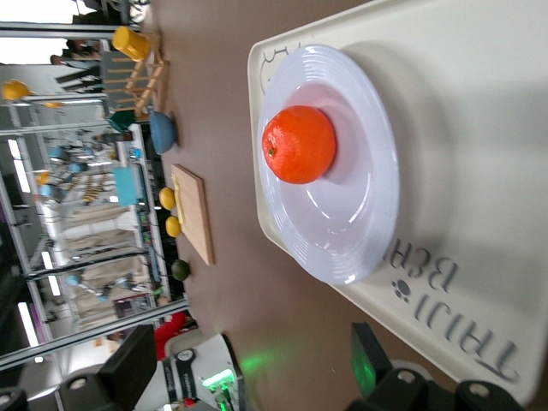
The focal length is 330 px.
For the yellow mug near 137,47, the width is 0.070 metres.
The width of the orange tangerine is 0.071 metres.
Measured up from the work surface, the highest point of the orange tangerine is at 0.064 metres.
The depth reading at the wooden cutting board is 0.951 metres.
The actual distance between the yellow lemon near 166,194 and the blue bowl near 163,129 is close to 0.286 metres.
